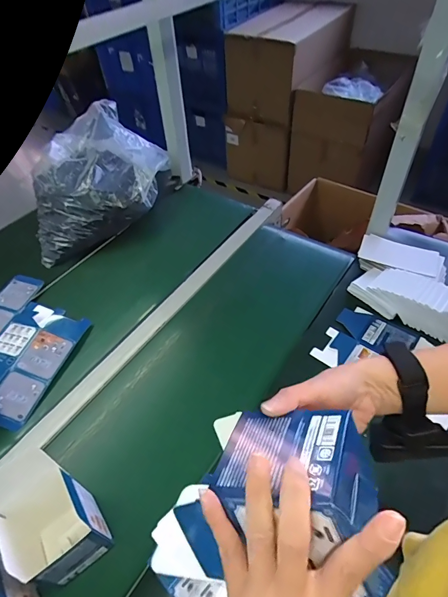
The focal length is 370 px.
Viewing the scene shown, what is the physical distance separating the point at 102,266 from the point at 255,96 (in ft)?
4.083

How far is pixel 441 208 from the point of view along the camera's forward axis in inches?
73.29

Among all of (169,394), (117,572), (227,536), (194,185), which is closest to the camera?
(227,536)

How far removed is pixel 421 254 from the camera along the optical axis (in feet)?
2.486

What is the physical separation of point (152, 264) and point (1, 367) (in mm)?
478

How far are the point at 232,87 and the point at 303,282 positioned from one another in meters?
1.270

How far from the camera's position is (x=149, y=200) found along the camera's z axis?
87.5 cm

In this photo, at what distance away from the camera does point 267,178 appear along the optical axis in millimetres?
2064

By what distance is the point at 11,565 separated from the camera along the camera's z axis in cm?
40.3

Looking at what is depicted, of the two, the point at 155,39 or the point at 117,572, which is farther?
the point at 155,39

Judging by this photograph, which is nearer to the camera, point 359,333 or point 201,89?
point 359,333

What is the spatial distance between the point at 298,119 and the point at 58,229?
1.297 metres

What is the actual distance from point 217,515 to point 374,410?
172 millimetres

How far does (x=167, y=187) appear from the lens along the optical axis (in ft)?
3.384

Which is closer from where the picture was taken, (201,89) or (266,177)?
(201,89)

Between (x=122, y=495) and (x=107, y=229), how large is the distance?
55.3cm

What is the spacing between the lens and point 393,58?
1717 mm

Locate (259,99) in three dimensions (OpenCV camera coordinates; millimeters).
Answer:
(168, -951, 1760)

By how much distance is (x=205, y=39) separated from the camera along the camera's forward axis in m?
1.654

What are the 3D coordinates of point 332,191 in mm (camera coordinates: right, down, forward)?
(394, -386, 1333)

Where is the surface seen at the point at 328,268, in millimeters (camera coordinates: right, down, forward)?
(255, -73, 899)

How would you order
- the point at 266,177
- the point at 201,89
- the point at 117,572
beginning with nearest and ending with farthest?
the point at 117,572 < the point at 201,89 < the point at 266,177

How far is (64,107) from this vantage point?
238.8cm
